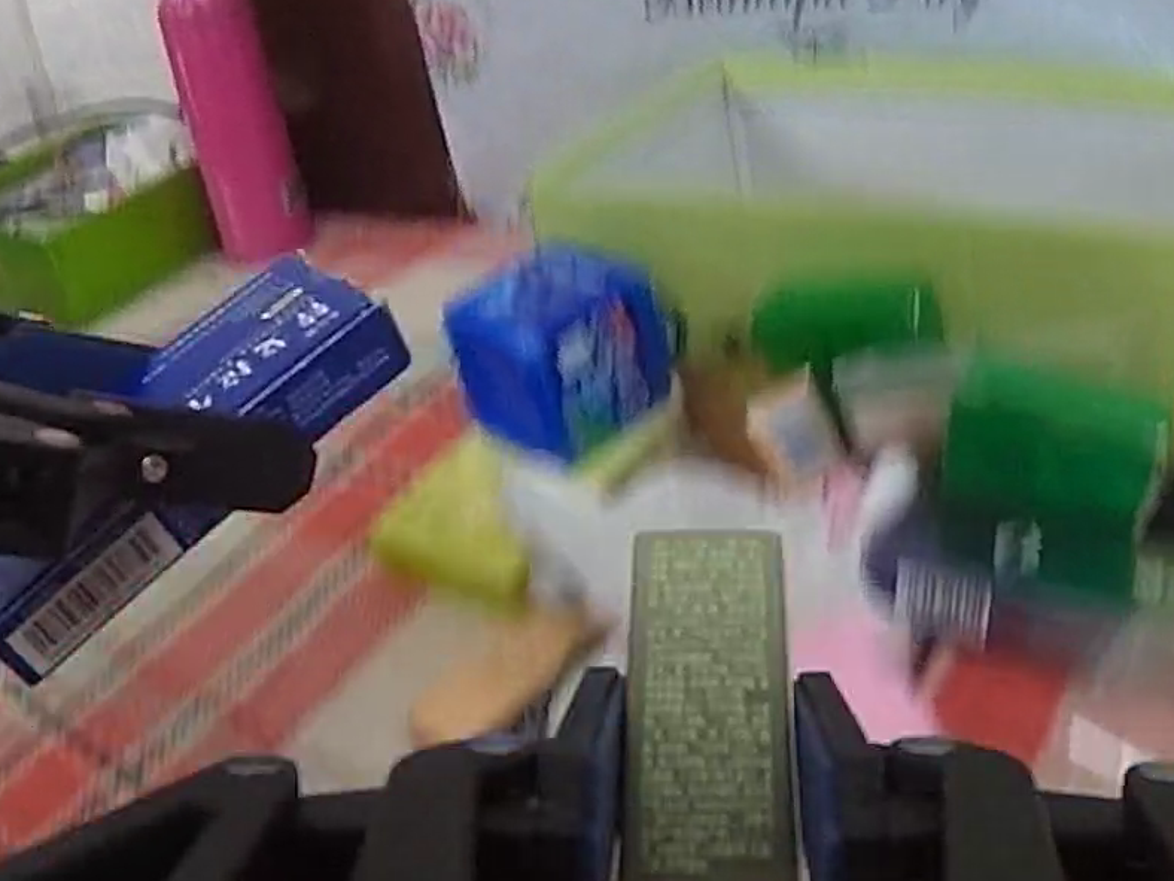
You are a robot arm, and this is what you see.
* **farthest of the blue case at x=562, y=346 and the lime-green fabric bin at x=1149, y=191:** the lime-green fabric bin
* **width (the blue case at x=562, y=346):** 3.1 inches
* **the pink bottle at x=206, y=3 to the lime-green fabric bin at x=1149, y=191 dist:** 21.7 inches
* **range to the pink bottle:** 23.9 inches
